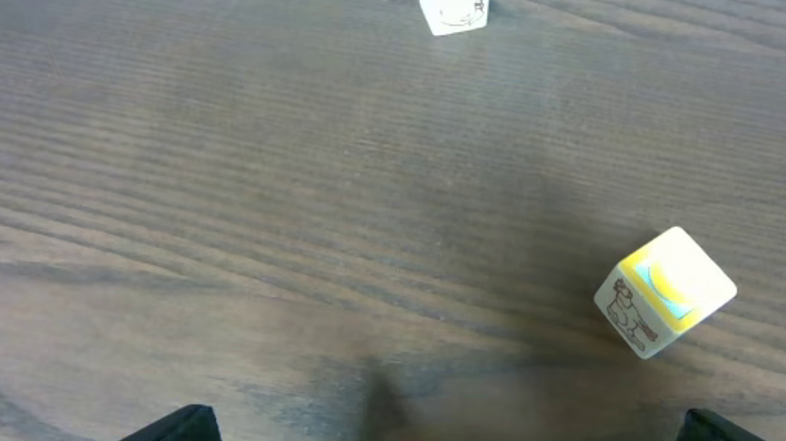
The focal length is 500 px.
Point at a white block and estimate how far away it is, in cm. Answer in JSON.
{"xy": [665, 288], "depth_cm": 16.2}
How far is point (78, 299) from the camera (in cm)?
19.2
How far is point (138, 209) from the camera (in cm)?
21.1
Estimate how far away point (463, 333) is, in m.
0.188
